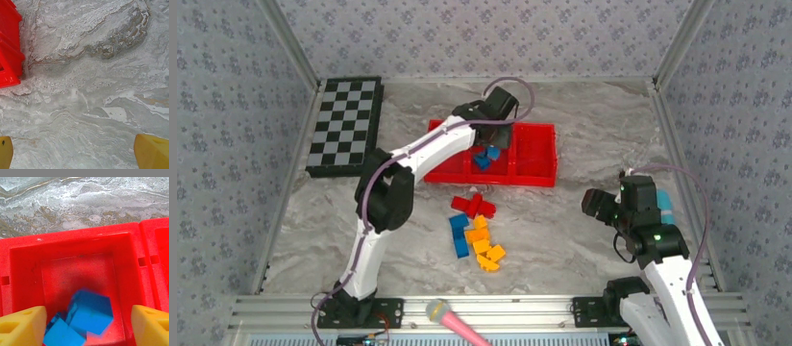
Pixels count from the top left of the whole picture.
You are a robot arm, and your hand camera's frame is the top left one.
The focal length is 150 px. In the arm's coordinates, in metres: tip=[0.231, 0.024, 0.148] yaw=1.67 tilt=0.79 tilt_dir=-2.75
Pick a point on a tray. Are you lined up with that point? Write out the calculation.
Tray: pixel (4, 37)
Going straight down, the gripper lands at: (99, 136)
Error right in the picture: about -0.122 m
Error up in the picture: about 0.143 m
Picture right, in the arm's axes = (cos(yaw), sin(yaw)) = (cos(1.67), sin(1.67)) = (-0.099, 0.995)
Picture up, in the arm's axes = (-sin(yaw), cos(yaw)) = (-0.995, -0.099)
Move = error right * picture right + error up * picture up = -0.122 * (-0.099, 0.995) + 0.143 * (-0.995, -0.099) = (-0.130, -0.136) m
Target = tip + move = (0.231, 0.024) + (-0.130, -0.136) = (0.101, -0.112) m
Distance to move = sqrt((-0.130)^2 + (-0.136)^2) = 0.188 m
Lined up (within 0.02 m)? 0.188 >= 0.02, so no
